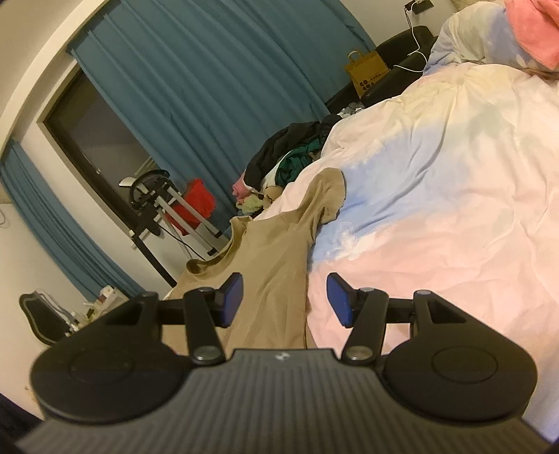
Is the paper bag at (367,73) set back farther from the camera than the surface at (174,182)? nope
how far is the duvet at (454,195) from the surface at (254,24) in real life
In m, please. 1.78
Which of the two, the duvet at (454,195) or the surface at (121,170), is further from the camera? surface at (121,170)
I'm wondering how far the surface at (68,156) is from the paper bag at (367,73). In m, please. 2.44
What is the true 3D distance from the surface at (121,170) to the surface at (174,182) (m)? 0.63
